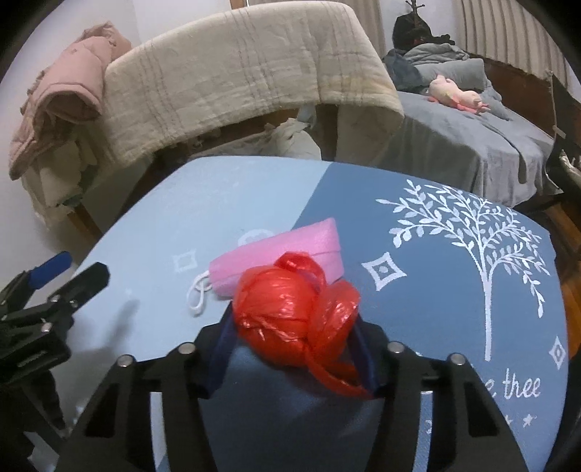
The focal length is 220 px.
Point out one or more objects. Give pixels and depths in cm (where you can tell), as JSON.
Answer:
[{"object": "crumpled red plastic bag", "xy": [294, 312], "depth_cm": 9.8}, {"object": "pink face mask", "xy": [279, 254]}, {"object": "blue table cloth", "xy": [435, 254], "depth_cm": 15.1}, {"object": "pink plush toy", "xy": [457, 96]}]

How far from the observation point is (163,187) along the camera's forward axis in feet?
1.014

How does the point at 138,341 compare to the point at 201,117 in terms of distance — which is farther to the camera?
the point at 201,117

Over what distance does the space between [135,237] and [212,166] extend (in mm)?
161

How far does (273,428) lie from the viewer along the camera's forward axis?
92 mm

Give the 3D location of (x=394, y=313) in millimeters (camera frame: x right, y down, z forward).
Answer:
(66, 42, 128)

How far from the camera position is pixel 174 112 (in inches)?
14.41

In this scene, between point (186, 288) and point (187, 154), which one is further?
point (187, 154)

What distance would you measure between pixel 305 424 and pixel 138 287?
182mm

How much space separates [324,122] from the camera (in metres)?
0.516

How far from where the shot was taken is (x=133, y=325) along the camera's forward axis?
14.5 cm

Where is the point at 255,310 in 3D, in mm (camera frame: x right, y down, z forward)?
(-17, 29, 101)

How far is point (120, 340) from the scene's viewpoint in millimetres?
136

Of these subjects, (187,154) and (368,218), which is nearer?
(368,218)

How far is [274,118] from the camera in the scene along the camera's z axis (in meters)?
1.920

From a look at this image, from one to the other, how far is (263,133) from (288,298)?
1.953m

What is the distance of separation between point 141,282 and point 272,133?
71.57 inches

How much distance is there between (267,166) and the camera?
28.1 cm
